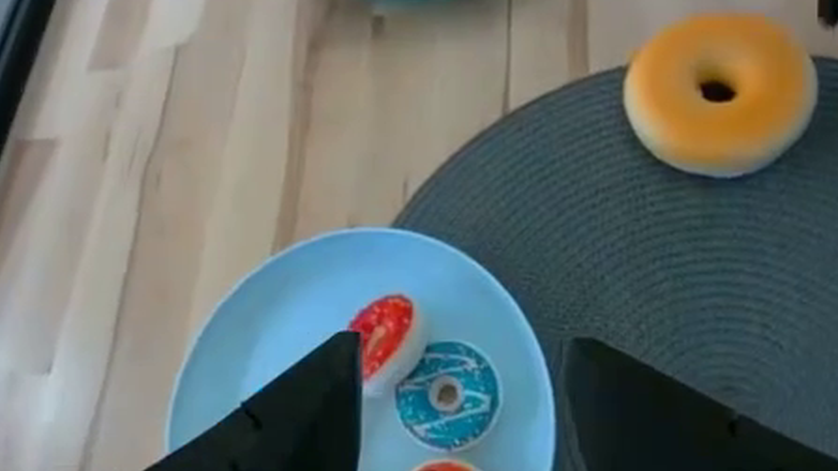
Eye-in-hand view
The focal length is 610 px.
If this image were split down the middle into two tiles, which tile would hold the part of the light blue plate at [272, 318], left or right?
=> Left.
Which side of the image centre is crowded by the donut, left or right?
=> Right.
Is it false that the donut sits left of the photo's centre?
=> Yes.
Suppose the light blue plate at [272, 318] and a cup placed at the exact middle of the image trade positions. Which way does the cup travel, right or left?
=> Left.
